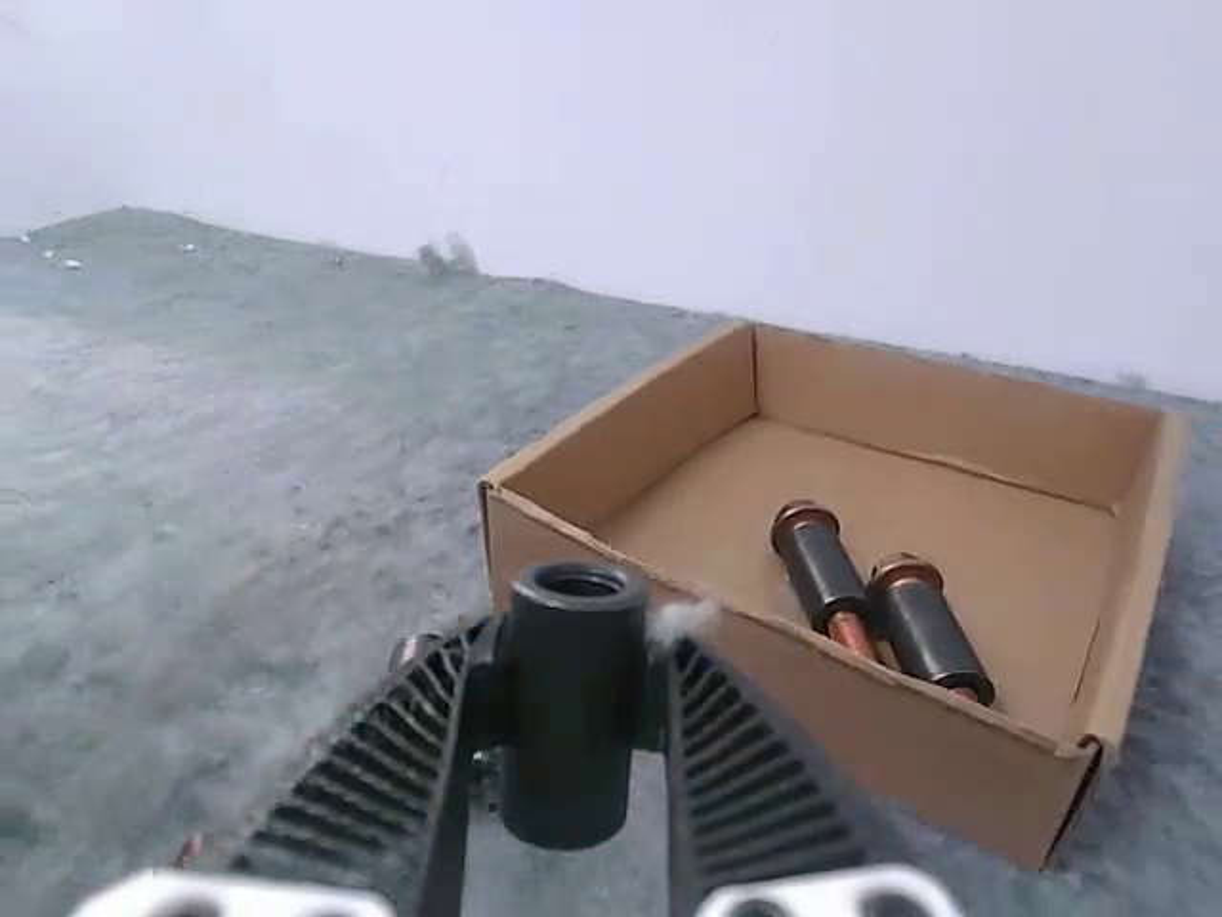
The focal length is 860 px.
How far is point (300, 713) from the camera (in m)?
0.210
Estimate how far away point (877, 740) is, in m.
0.179
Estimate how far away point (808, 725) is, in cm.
18.9
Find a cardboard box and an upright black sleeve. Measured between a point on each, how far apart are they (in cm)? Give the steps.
Cardboard box: at (631, 449), depth ≈ 27.5 cm
Upright black sleeve: at (569, 694), depth ≈ 10.7 cm
Gap across the image ≈ 3.3 cm
Depth gap = 27.5 − 10.7 = 16.8 cm
Straight-line distance = √(gap across the image² + depth gap²) = √(3.3² + 16.8²) = 17.1 cm
